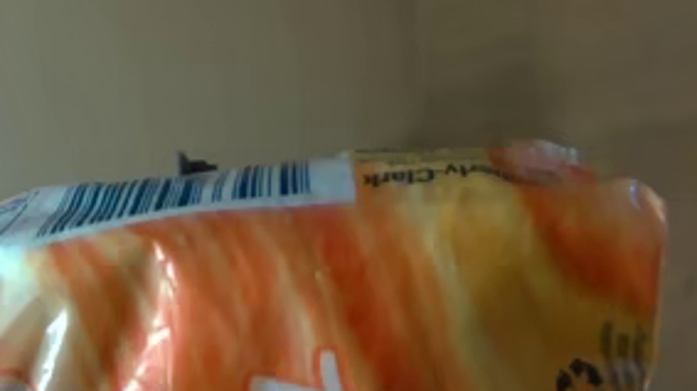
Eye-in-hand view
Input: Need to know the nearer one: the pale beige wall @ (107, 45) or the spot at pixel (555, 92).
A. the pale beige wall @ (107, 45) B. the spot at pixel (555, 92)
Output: B
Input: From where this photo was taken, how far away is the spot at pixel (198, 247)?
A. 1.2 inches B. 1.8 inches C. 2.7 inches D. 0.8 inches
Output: C
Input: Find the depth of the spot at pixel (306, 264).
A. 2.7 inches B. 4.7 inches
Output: A
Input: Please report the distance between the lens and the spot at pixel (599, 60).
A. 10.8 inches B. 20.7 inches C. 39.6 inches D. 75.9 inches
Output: B
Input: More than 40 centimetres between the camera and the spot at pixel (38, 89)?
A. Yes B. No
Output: A
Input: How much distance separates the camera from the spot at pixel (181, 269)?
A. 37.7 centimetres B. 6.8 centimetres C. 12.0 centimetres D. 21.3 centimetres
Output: B
